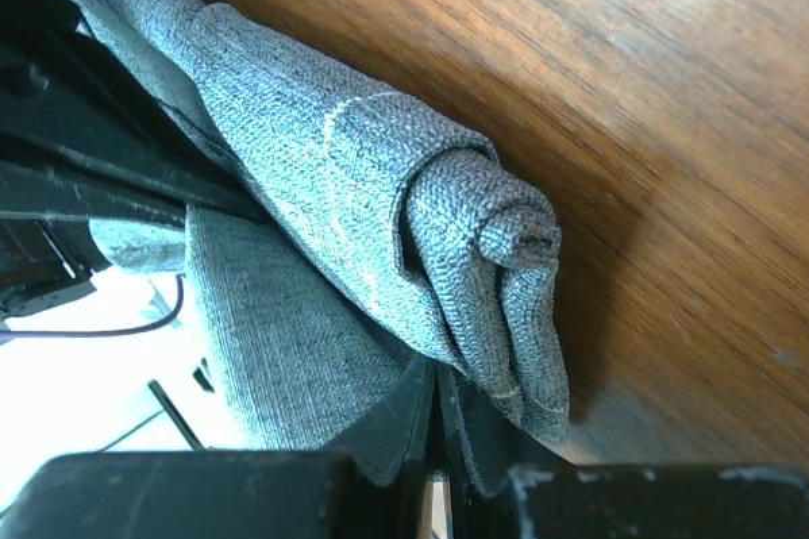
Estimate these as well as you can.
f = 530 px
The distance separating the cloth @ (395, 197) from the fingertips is 0.068 meters.
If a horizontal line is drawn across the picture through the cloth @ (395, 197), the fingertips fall below it.
